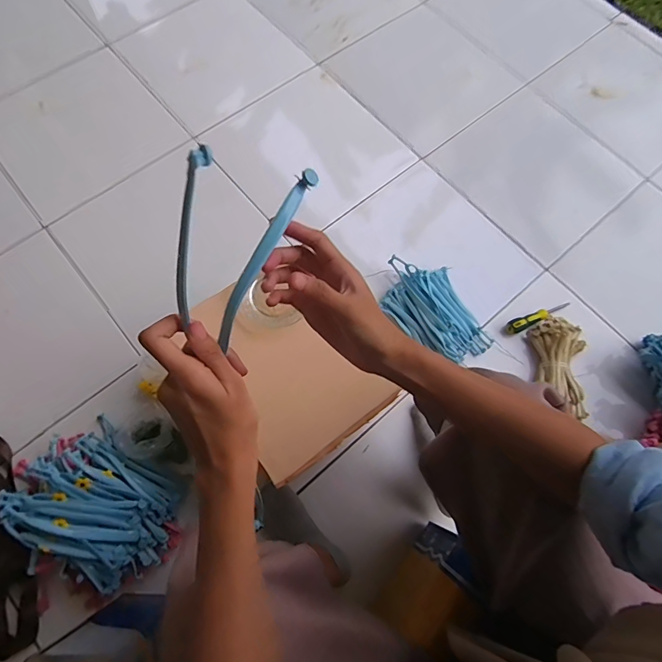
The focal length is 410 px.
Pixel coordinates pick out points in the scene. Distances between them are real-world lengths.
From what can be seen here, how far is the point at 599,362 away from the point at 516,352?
23.2 centimetres

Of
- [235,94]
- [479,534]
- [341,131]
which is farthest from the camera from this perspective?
[235,94]

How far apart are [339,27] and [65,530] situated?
1.316 meters

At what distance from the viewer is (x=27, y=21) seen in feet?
3.841

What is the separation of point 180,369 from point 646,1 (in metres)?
2.105

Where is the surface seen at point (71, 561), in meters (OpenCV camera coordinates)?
(-0.396, 0.352, 0.628)

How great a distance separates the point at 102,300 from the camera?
33.55 inches

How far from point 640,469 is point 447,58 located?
4.231ft

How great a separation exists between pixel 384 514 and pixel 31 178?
1.468 meters

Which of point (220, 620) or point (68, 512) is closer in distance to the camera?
point (220, 620)

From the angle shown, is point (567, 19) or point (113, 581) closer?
point (113, 581)

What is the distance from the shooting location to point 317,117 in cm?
103.5

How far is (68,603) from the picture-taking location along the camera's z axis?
678 millimetres

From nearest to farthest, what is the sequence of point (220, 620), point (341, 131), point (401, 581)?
point (220, 620)
point (401, 581)
point (341, 131)

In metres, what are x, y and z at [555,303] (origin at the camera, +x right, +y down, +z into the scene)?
(0.490, -0.061, 0.899)

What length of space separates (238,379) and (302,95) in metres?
0.942

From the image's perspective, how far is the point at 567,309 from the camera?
0.889 metres

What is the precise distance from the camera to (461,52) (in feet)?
3.818

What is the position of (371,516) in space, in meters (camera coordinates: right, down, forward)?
(0.076, 0.352, 0.779)

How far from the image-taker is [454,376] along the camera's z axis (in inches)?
13.25

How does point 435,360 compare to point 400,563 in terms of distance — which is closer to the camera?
point 435,360

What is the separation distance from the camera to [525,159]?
1433 mm

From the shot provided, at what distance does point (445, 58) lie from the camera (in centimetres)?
121.3
